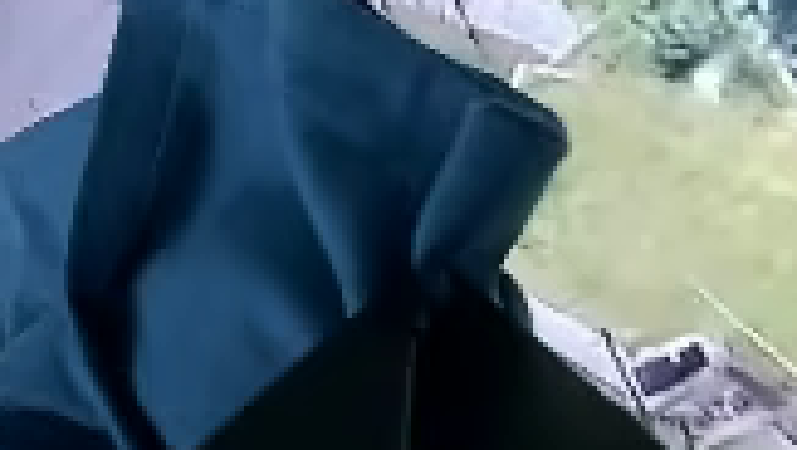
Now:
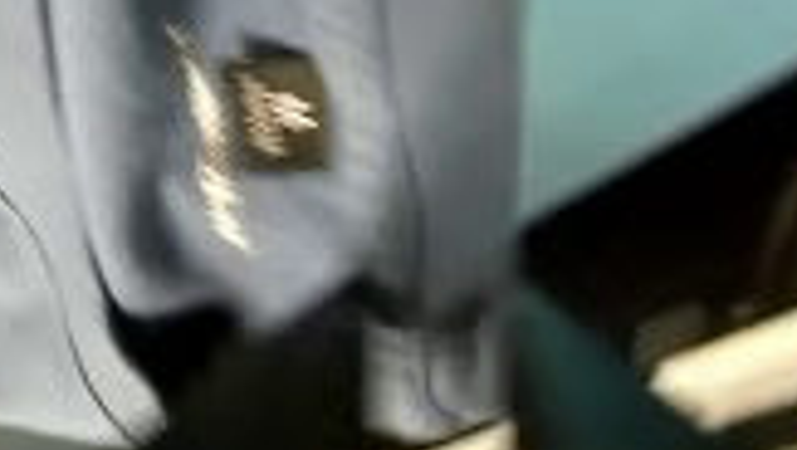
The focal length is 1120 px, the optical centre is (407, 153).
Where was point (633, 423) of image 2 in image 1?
on the gripper
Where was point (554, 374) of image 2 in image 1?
on the gripper
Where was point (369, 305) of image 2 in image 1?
on the gripper
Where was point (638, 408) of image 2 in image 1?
on the gripper
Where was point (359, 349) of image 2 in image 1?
on the gripper
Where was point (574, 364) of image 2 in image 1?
on the gripper
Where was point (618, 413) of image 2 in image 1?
on the gripper
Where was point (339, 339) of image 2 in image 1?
on the gripper
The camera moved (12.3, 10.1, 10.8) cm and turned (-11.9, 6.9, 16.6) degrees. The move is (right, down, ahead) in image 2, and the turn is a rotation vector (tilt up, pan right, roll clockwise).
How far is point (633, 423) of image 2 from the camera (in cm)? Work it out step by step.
Same point in image 1: it moves with the camera, so can't triangulate
Depth: about 11.5 cm
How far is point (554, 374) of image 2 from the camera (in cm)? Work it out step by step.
Same point in image 1: it moves with the camera, so can't triangulate
Depth: about 12.8 cm
